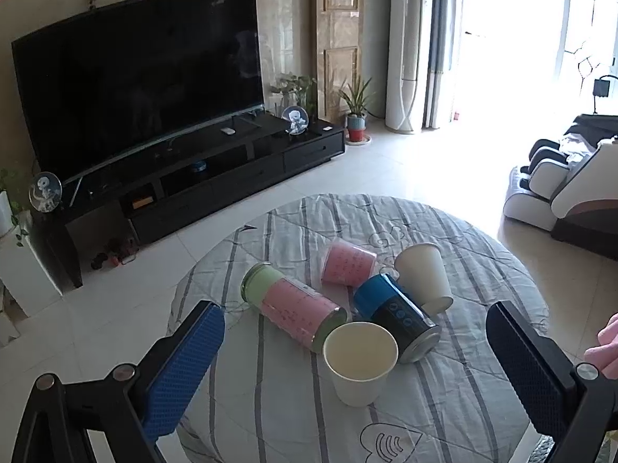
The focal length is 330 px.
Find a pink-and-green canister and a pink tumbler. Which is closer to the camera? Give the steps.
Pink-and-green canister: pixel (292, 302), depth ≈ 37.2 cm
Pink tumbler: pixel (347, 263), depth ≈ 44.8 cm
Compare the depths: 37.2 < 44.8
Closer: pink-and-green canister
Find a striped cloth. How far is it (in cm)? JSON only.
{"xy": [412, 432], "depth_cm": 29.0}
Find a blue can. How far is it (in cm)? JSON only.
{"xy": [395, 316], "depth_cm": 36.4}
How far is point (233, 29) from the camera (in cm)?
156.5
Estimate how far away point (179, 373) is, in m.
0.075
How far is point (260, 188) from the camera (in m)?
1.964
